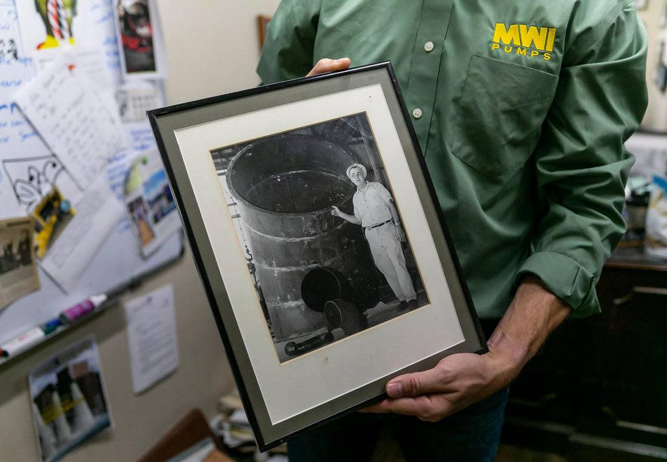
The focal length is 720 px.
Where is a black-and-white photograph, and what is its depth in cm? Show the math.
Position in the image: (319, 233)
Edges: (285, 133), (355, 333)
Apparent size = √((355 − 285)² + (333 − 133)²) = 212 px
Real size ≈ 26.4 cm
Distance = focal length × real size / apparent size = 720 × 26.4 / 212 = 89.7 cm
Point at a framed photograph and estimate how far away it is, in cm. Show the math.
Position in the image: (316, 243)
Edges: (265, 86), (367, 404)
Apparent size = √((367 − 265)² + (404 − 86)²) = 334 px
Real size ≈ 41.3 cm
Distance = focal length × real size / apparent size = 720 × 41.3 / 334 = 89.0 cm
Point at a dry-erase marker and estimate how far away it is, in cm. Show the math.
Position in the image: (82, 308)
Edges: (60, 320), (106, 295)
Apparent size = √((106 − 60)² + (320 − 295)²) = 52 px
Real size ≈ 10.5 cm
Distance = focal length × real size / apparent size = 720 × 10.5 / 52 = 145.4 cm
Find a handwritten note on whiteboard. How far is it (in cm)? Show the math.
Position in the image: (71, 120)
Edges: (38, 74), (105, 166)
Apparent size = √((105 − 38)² + (166 − 74)²) = 114 px
Real size ≈ 22.4 cm
Distance = focal length × real size / apparent size = 720 × 22.4 / 114 = 141.5 cm
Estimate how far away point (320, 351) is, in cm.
88.3
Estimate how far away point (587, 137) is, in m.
1.01
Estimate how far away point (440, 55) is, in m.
1.03
